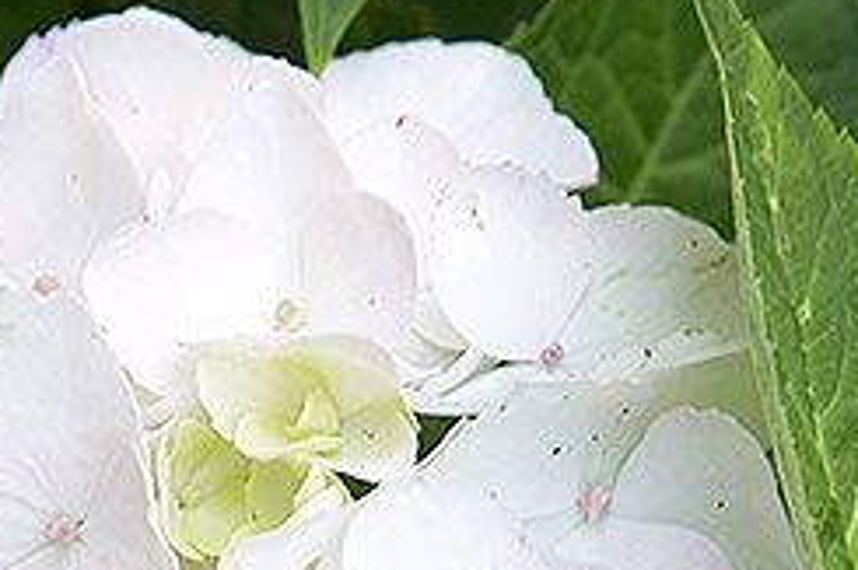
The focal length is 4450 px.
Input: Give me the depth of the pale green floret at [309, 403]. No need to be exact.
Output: Somewhere near 45 cm.
